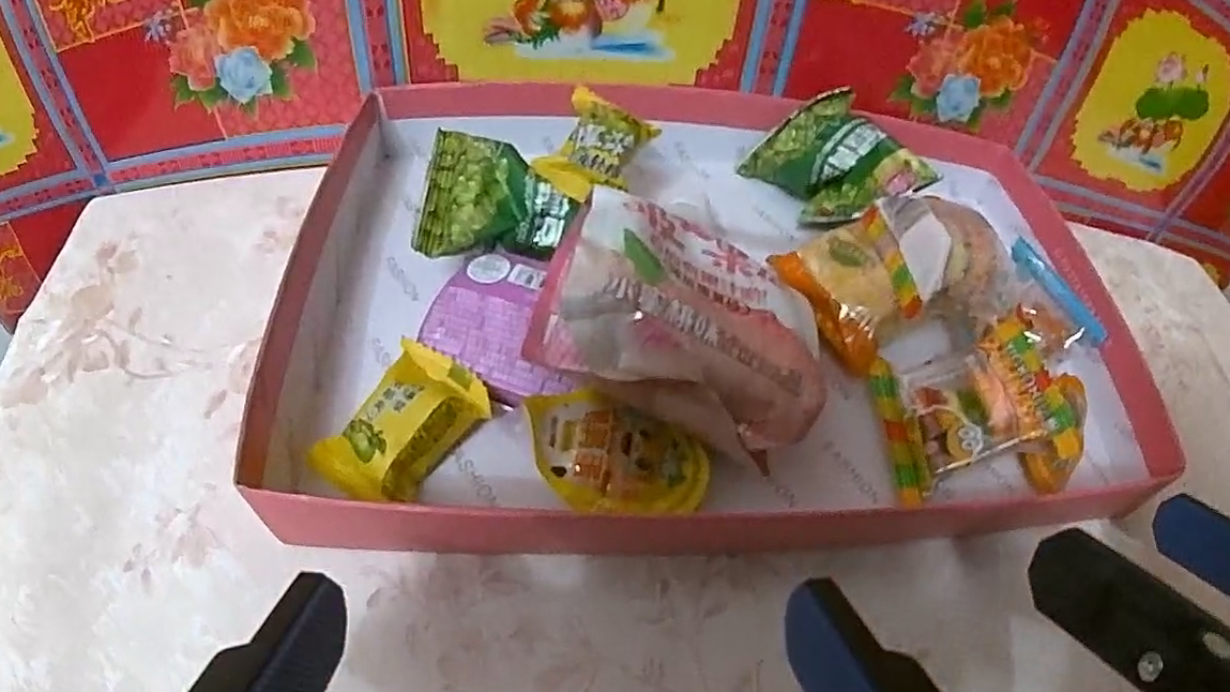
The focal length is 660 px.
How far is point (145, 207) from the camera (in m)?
0.234
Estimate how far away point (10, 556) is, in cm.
14.5
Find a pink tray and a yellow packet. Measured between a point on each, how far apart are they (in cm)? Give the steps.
Pink tray: pixel (312, 319), depth: about 18.1 cm
Yellow packet: pixel (425, 402), depth: about 15.9 cm
Gap in the image plane: about 4.7 cm
Depth gap = 18.1 - 15.9 = 2.2 cm
Distance = sqrt(gap in the image plane^2 + depth gap^2) = sqrt(4.7^2 + 2.2^2) = 5.2 cm
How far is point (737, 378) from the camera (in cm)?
14.3
